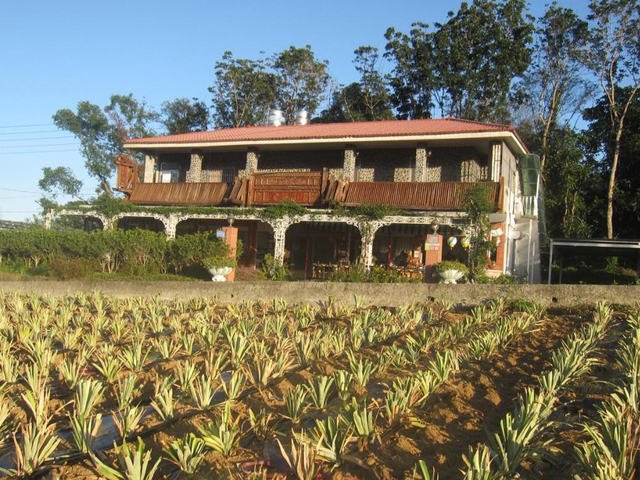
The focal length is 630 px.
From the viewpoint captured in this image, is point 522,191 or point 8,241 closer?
point 8,241

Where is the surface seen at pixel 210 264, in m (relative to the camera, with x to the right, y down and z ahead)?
(-3.10, 0.68, 17.73)

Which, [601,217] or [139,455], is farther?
[601,217]

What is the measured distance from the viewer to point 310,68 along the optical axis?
36923 millimetres

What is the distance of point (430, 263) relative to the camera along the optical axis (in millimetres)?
17918

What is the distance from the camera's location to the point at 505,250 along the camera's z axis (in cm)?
2074

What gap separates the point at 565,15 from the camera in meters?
31.2

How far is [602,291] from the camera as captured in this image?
1145 cm

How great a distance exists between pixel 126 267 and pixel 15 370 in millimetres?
13214

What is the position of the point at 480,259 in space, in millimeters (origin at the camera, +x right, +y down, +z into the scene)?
(4339, 538, 17083)

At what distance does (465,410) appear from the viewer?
17.4 feet

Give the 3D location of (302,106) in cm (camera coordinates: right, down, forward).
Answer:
(-106, -784, 3730)

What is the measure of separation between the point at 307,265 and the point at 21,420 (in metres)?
17.5

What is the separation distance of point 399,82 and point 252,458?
3196cm

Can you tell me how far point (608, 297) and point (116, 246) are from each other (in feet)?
44.8

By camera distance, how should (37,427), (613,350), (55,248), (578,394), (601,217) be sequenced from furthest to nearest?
(601,217) > (55,248) > (613,350) > (578,394) > (37,427)

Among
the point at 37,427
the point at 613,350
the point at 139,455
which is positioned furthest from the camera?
the point at 613,350

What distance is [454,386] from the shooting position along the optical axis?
5.89 meters

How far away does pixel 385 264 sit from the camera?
71.2ft

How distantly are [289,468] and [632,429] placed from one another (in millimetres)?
2564

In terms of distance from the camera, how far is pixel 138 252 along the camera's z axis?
61.9 feet

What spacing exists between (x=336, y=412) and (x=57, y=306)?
7736 millimetres

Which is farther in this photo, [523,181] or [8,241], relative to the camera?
[523,181]
